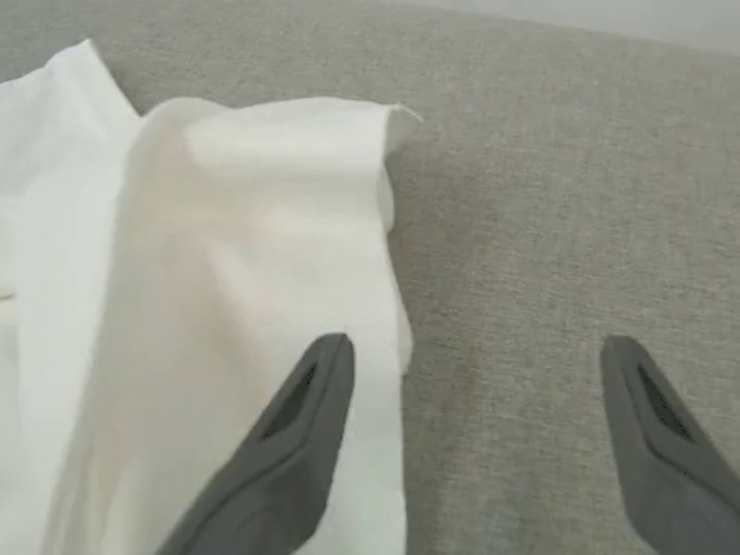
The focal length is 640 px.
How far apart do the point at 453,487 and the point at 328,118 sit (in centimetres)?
11.3

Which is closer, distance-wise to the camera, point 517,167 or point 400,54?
point 517,167

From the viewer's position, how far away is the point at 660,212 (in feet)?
0.727

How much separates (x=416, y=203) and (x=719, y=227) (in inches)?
4.37

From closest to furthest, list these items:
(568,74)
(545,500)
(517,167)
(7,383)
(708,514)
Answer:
(708,514), (545,500), (7,383), (517,167), (568,74)

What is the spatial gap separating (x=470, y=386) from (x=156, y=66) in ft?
0.678

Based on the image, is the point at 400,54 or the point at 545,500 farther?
the point at 400,54

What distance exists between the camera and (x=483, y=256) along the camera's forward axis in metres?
0.211

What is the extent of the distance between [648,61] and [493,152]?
0.371 ft

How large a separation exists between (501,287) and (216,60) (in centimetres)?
17.6

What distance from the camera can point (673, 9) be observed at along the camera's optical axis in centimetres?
41.8

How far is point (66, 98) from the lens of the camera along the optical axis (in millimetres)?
277

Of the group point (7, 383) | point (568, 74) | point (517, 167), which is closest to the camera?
point (7, 383)

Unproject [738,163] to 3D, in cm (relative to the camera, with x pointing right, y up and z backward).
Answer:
(14.8, 4.7, -23.8)

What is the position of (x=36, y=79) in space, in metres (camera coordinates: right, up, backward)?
(-0.133, 0.080, -0.289)

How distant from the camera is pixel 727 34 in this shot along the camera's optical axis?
416mm

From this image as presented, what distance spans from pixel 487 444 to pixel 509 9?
15.04 inches

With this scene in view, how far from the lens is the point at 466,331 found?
192mm

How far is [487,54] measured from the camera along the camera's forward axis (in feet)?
0.976

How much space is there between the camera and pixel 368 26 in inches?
12.65

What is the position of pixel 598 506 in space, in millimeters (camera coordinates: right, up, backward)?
(60, -60, -156)

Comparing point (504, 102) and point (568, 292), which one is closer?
point (568, 292)

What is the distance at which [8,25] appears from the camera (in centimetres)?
33.3
